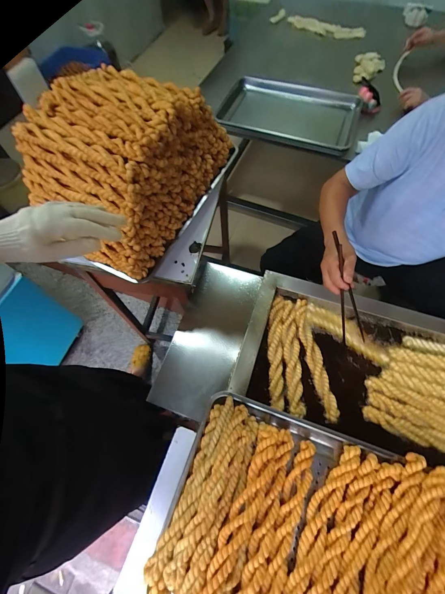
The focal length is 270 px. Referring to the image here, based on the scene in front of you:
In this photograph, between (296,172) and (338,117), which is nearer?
(338,117)

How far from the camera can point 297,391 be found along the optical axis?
2.371ft

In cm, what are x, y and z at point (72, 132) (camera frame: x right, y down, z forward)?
(-33.1, -36.3, 60.4)

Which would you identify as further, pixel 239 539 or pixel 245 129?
pixel 245 129

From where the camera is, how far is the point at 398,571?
445mm

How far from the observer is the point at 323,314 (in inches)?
32.25

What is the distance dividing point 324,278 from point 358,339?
9.89 inches

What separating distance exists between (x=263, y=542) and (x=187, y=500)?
0.155 m

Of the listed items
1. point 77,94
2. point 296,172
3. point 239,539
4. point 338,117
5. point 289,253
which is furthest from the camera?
point 296,172

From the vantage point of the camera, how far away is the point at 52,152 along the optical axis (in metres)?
0.616

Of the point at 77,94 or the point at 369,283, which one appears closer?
the point at 77,94

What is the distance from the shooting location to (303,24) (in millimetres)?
1536

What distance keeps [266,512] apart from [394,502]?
242 mm

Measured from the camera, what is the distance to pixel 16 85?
1.799m

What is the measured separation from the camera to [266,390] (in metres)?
0.723

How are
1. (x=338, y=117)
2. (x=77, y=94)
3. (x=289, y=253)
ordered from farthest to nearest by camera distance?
(x=338, y=117), (x=289, y=253), (x=77, y=94)

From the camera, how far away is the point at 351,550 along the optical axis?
499 millimetres

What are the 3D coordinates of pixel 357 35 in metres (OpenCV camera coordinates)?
(0.779, -1.509, 1.576)

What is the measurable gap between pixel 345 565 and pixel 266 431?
0.256m

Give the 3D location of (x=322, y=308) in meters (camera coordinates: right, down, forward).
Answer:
(0.305, 0.036, 0.829)

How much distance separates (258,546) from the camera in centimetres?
49.7

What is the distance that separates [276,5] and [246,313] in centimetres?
187.2

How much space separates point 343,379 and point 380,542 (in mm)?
331
